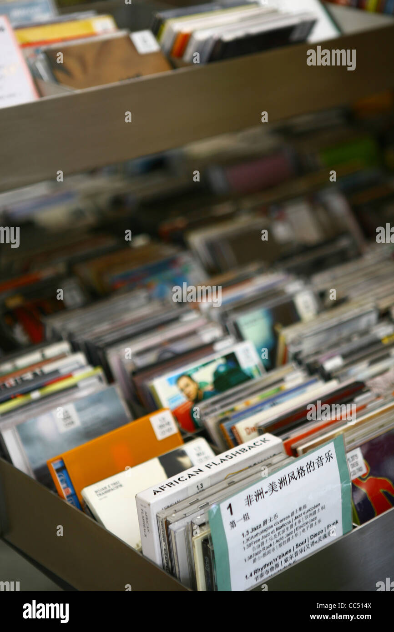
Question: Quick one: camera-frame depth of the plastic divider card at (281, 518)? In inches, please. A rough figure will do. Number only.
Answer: 34

